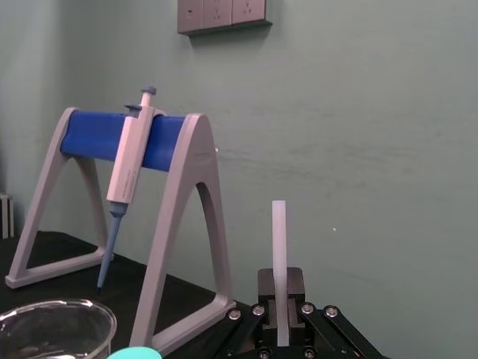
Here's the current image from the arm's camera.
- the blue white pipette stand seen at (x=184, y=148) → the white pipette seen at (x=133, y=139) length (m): 0.07
